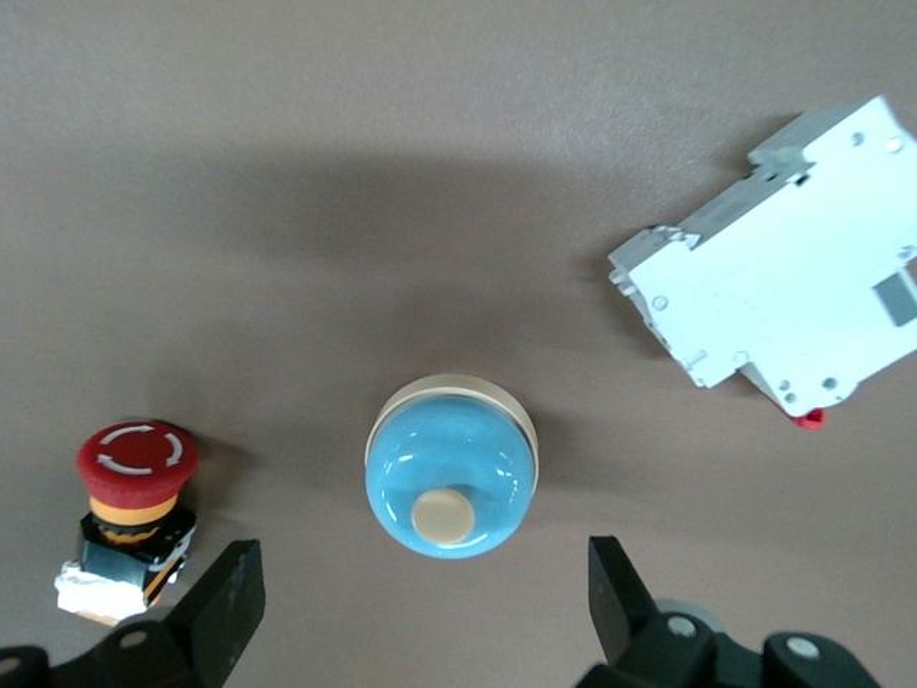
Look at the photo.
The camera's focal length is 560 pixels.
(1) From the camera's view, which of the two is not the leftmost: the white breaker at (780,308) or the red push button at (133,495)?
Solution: the white breaker
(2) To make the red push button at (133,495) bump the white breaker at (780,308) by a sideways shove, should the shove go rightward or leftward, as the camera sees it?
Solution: rightward
